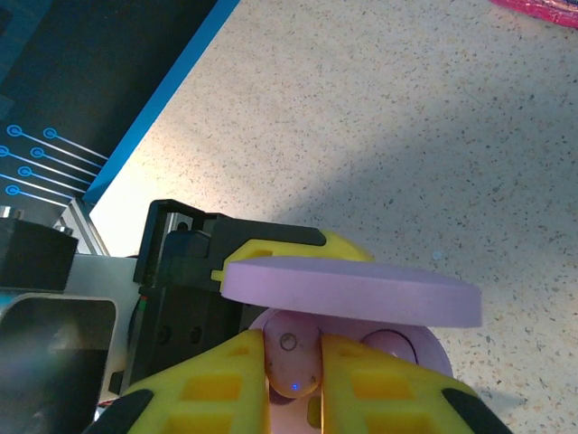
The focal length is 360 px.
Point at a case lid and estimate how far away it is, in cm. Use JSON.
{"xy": [352, 288], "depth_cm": 6.5}
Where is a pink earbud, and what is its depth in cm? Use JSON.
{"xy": [293, 357], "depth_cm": 8.3}
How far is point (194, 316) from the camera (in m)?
0.134
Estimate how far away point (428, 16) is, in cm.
36.2
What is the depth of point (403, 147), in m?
0.337
